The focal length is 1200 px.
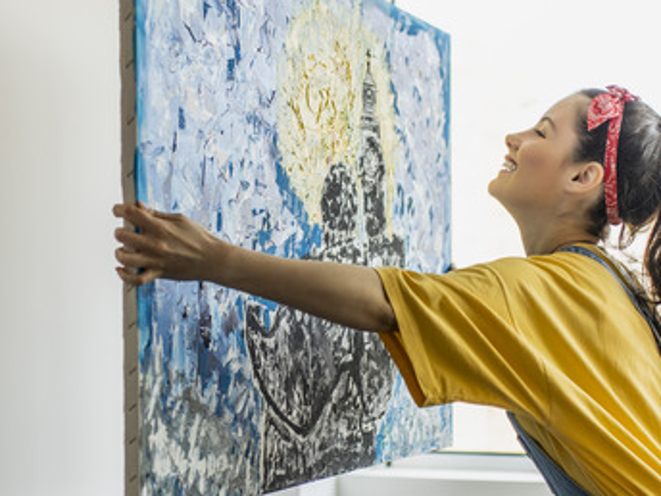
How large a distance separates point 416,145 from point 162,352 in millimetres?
1034

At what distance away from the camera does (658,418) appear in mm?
1622

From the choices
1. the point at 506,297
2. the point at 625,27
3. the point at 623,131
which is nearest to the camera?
the point at 506,297

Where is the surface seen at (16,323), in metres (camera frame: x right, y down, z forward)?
(-0.51, 0.12, 1.90)

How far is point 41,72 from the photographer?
78.1 inches

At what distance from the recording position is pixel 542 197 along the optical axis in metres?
1.90

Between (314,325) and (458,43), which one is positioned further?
(458,43)

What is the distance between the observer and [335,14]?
216 centimetres

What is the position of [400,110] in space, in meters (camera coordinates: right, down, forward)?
(0.14, -0.28, 2.44)

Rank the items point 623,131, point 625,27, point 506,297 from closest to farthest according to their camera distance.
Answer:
point 506,297 < point 623,131 < point 625,27

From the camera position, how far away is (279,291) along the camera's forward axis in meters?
1.48

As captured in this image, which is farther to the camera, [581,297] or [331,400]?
[331,400]

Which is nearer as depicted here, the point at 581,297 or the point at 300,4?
the point at 581,297

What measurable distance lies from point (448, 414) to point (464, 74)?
139 centimetres

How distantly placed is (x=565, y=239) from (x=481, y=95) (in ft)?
6.23

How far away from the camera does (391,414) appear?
2.33m

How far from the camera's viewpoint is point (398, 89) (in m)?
2.43

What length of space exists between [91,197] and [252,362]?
493mm

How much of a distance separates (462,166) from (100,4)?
1.75m

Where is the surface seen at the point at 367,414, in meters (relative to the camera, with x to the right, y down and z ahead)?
(0.07, 0.31, 2.22)

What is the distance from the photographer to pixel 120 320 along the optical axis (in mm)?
2242

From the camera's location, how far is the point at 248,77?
188cm

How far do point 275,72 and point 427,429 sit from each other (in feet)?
3.12
